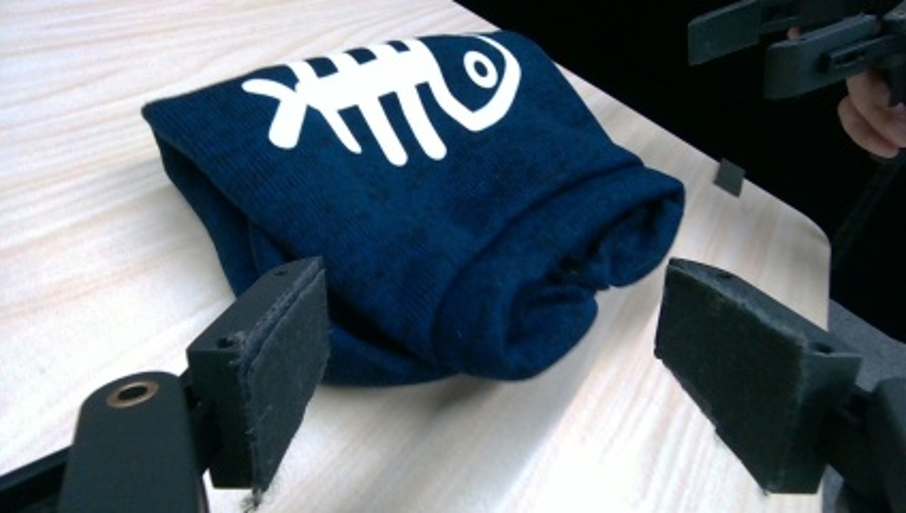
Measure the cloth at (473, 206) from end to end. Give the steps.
Physical span ≈ 19.3 cm
Edge pixels: (220, 260), (647, 169)
Span in the image = √((647 − 220)² + (260 − 169)²) = 437 px
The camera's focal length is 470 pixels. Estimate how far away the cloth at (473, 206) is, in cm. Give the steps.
Depth = focal length × physical span ÷ span in the image = 470 × 19.3 ÷ 437 = 20.8 cm
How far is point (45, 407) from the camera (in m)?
0.132
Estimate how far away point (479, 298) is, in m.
0.141
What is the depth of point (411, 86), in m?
0.208
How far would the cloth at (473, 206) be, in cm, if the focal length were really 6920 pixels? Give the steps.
Depth = focal length × physical span ÷ span in the image = 6920 × 19.3 ÷ 437 = 305.6 cm
